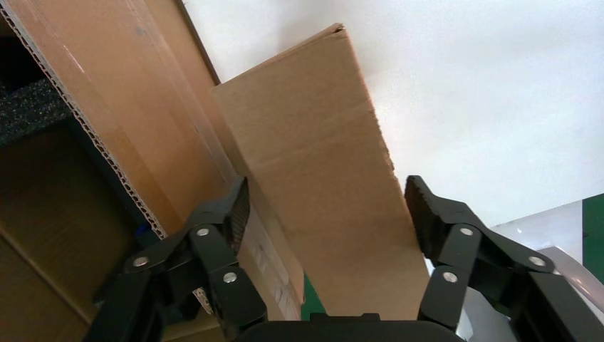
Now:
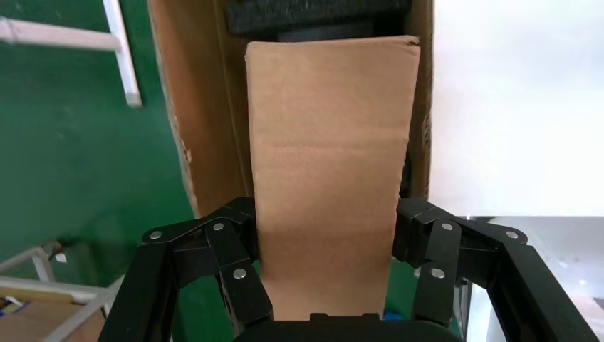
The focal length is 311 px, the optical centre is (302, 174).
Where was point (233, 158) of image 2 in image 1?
[48, 303]
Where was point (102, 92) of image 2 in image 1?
out of view
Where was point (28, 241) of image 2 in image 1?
out of view
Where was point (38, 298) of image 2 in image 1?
out of view
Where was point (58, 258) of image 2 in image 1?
out of view
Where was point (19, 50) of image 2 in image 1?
out of view
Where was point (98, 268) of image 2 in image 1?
out of view
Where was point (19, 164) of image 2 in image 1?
out of view
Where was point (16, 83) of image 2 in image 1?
out of view
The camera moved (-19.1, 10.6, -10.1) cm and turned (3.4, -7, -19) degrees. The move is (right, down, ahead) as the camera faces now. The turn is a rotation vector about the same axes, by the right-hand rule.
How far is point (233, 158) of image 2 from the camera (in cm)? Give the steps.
In image 1: (48, 303)
Lens distortion: small
With the camera's turn undone = (48, 303) rotated by (-3.4, 7, 19) degrees = (74, 234)
Disparity in x = 74 − 233 = -159 px
Pixels from centre = 74 − 302 = -228 px
Depth = (focal length × move right − pixels from centre × move ahead) / disparity = (311 × (-19.1) − (-228) × (-10.1)) / (-159) = (-5940.1 − 2302.8) / (-159) = -8242.9 / (-159) = 51.8 cm
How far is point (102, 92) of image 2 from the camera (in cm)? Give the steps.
In image 1: out of view, so can't triangulate
Depth by eye ≈ 117.6 cm
